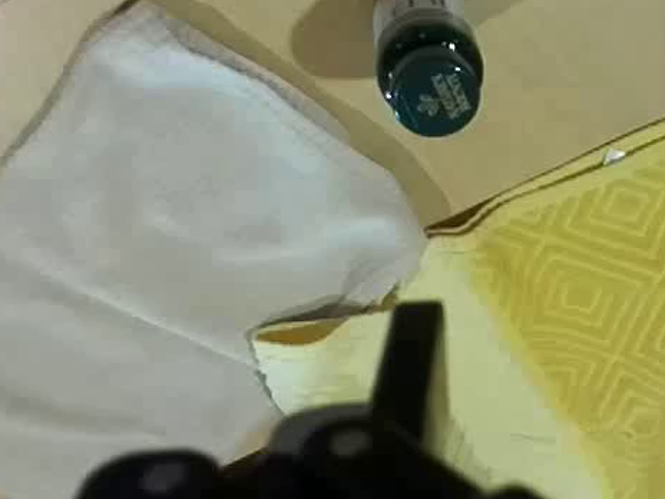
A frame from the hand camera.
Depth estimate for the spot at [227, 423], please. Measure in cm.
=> Close to 71.4 cm.
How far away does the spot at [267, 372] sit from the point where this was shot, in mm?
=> It's roughly 670 mm from the lens.
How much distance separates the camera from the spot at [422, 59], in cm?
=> 46.0 cm.
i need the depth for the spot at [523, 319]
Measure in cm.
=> It's 66.1 cm away.
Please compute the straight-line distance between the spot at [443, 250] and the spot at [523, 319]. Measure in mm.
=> Close to 77 mm.
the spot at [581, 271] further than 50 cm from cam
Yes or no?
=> Yes.
